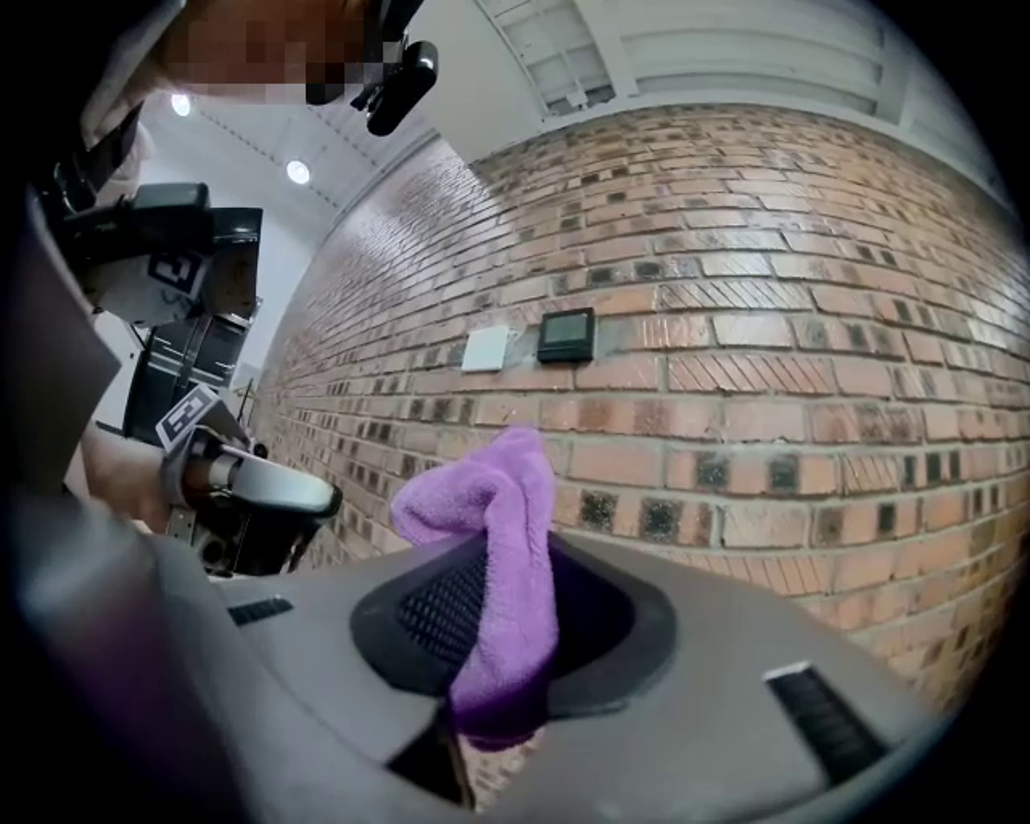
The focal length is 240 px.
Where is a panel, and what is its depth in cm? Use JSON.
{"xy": [568, 337], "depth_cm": 36.1}
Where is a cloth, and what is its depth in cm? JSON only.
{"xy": [483, 490], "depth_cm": 10.7}
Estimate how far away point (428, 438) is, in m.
0.47
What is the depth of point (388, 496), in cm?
49.1
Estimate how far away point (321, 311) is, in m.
1.34
